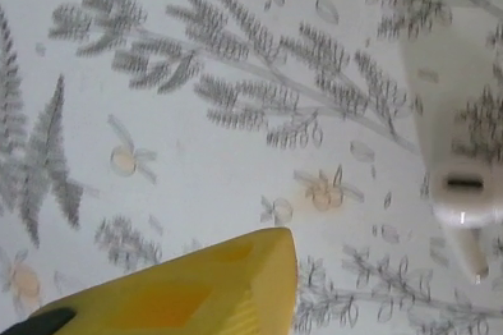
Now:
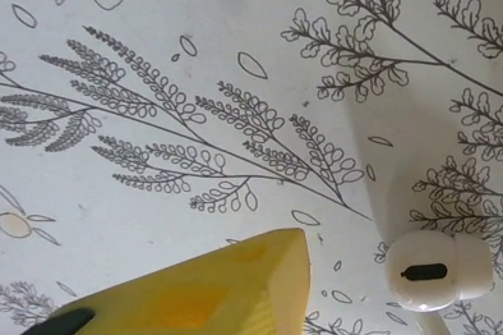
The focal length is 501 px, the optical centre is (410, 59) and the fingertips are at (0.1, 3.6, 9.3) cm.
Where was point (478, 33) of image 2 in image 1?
out of view
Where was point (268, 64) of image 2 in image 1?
[339, 9]
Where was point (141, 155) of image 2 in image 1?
[231, 95]
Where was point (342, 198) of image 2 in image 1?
[394, 131]
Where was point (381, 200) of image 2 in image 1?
[427, 131]
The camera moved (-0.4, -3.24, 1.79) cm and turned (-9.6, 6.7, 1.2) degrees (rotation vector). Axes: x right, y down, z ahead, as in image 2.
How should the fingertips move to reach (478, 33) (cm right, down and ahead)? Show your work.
In image 1: out of view, so can't triangulate
Estimated depth ≈ 9.0 cm
Right of the camera = (x - centre x) × depth / focal length = (478 - 410) × 9.0 / 501 = 1.2 cm
Down from the camera = (y - centre y) × depth / focal length = (33 - 59) × 9.0 / 501 = -0.5 cm
From the fingertips = (right, down, depth) - fingertips = (1.2, -0.5, 9.0) - (0.1, 3.6, 9.3) = (1.1, -4.1, -0.3) cm
Between the fingers? no
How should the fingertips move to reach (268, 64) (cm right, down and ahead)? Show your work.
In image 1: (339, 9)
Lens distortion: small
Without the rotation = (339, 9) rotated by (9.6, -6.7, -1.2) degrees = (273, -78)
Parallax in y = -78 - 64 = -142 px
Pixels from centre = -78 - 59 = -137 px
Depth = (focal length × move down - pixels from centre × move ahead) / parallax = (501 × (-3.24) - (-137) × 1.79) / (-142) = (-1623.24 - (-245.23)) / (-142) = -1378.01 / (-142) = 9.7 cm
Right of the camera = (x - centre x) × depth / focal length = (268 - 410) × 9.7 / 501 = -2.7 cm
Down from the camera = (y - centre y) × depth / focal length = (64 - 59) × 9.7 / 501 = 0.1 cm
From the fingertips = (right, down, depth) - fingertips = (-2.7, 0.1, 9.7) - (0.1, 3.6, 9.3) = (-2.8, -3.5, 0.4) cm
Between the fingers? no
